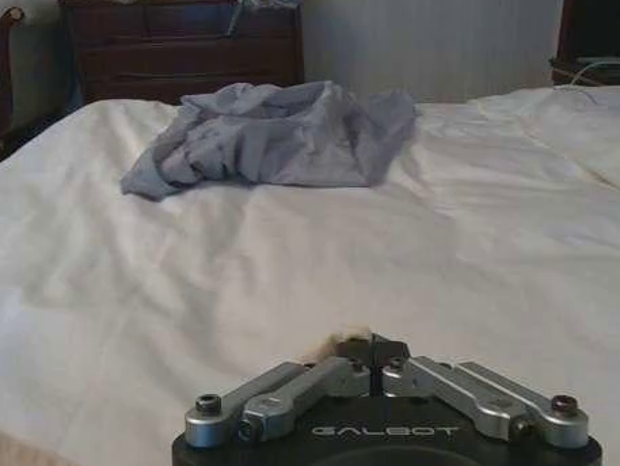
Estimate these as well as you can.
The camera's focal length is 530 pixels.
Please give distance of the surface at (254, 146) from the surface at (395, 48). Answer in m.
roughly 2.640 m
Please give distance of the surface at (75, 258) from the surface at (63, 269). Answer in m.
roughly 0.029 m
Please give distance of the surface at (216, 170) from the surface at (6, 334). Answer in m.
roughly 0.415 m
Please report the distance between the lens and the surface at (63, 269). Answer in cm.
roughly 60.0 cm
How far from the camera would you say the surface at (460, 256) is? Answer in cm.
roughly 60.6 cm
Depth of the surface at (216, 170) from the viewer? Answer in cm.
roughly 84.1 cm
